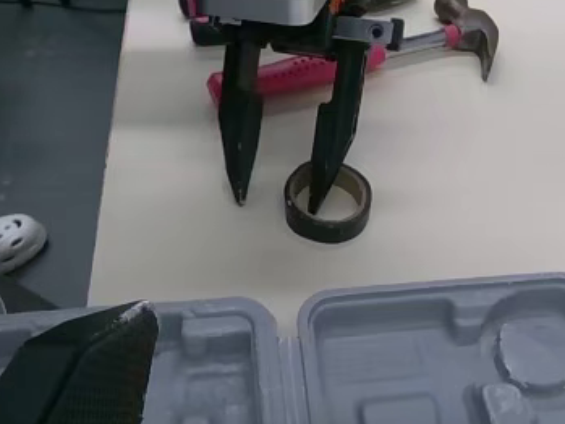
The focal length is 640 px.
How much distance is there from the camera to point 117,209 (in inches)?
11.67

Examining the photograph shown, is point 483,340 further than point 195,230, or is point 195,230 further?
point 195,230

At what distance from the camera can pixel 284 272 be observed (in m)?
0.270

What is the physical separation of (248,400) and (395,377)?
5.4 centimetres

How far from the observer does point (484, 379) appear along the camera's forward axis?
0.226m

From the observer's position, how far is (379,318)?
0.795ft

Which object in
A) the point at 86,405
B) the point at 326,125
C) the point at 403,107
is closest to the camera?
the point at 86,405

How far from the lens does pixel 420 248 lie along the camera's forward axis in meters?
0.278

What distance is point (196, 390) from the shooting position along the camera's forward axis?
0.223 meters

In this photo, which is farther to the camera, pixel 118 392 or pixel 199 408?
pixel 199 408

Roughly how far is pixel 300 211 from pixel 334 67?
0.355 ft

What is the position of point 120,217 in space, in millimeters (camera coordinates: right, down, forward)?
(-73, 3, 293)

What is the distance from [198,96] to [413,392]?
20.4 centimetres

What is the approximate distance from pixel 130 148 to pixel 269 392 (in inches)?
6.37

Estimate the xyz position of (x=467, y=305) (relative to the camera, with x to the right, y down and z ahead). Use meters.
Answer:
(0.072, 0.036, 0.242)

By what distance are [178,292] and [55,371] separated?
0.643ft

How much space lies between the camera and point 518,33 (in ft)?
1.295

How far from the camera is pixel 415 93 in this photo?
35.4 cm

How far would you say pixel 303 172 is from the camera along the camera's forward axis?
296 millimetres

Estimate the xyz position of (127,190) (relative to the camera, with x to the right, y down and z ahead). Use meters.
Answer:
(-0.073, -0.010, 0.305)

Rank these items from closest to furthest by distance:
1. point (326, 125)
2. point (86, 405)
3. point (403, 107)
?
point (86, 405) → point (326, 125) → point (403, 107)

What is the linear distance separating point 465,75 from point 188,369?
0.779 feet

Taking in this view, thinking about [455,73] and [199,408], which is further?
[455,73]
